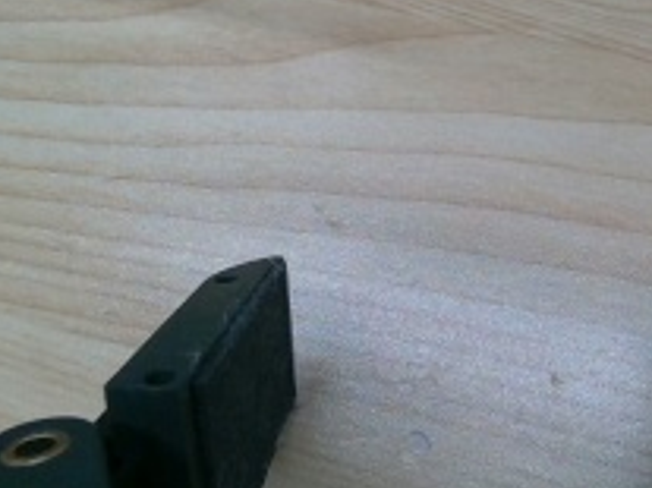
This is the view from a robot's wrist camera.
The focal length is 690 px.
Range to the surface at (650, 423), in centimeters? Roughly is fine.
approx. 10 cm
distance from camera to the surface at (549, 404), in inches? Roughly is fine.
approx. 4 in
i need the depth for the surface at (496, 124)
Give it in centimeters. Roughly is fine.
approx. 14 cm
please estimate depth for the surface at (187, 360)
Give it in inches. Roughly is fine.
approx. 3 in
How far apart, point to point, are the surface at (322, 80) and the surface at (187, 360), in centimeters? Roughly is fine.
approx. 9 cm
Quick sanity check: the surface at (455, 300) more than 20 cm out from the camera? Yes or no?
no
